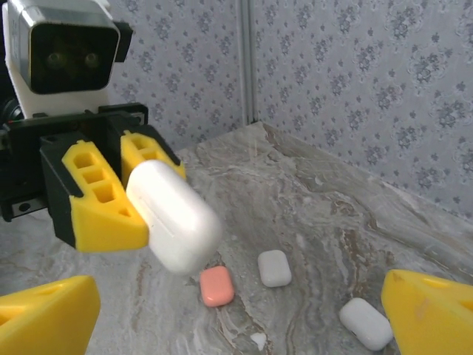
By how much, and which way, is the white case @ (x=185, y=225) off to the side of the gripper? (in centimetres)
left 2.5 cm
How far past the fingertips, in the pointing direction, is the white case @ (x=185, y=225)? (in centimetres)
approx. 4.0 cm
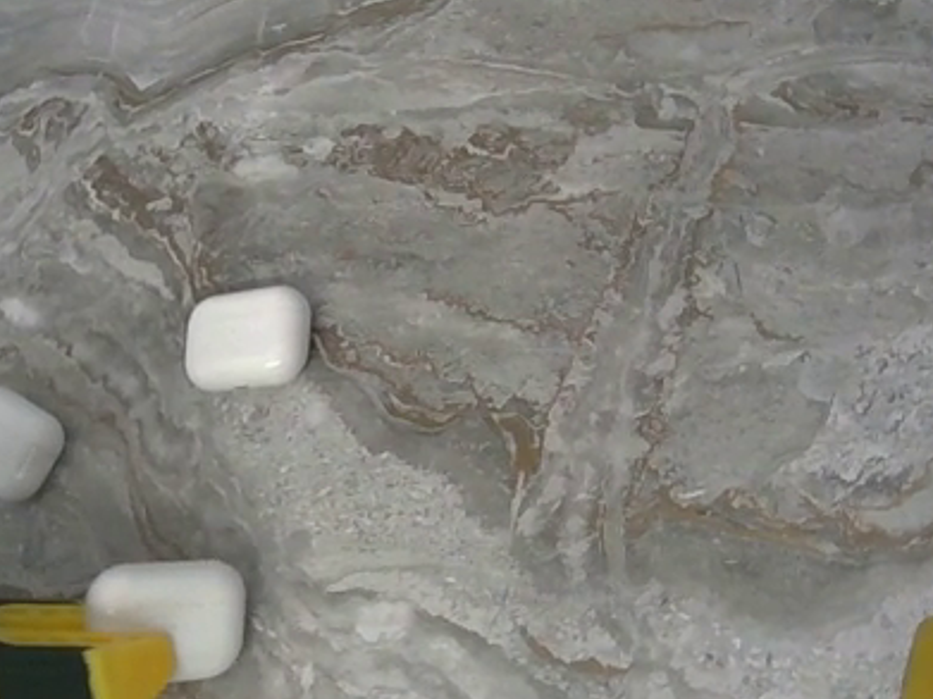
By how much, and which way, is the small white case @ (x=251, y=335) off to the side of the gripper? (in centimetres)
left 8.0 cm
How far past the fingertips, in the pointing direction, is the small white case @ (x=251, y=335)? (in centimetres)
approx. 29.2 cm
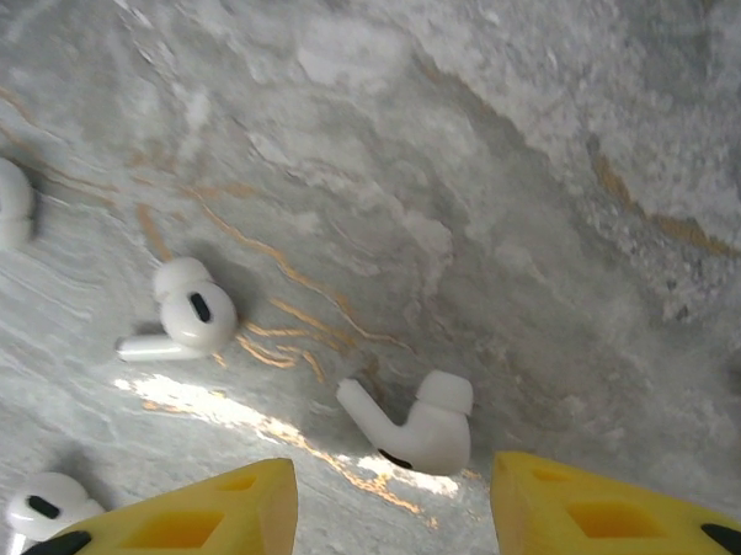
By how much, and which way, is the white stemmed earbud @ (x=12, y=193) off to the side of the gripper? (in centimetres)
left 8.8 cm
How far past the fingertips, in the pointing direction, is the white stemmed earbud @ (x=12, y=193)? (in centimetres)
approx. 4.1 cm
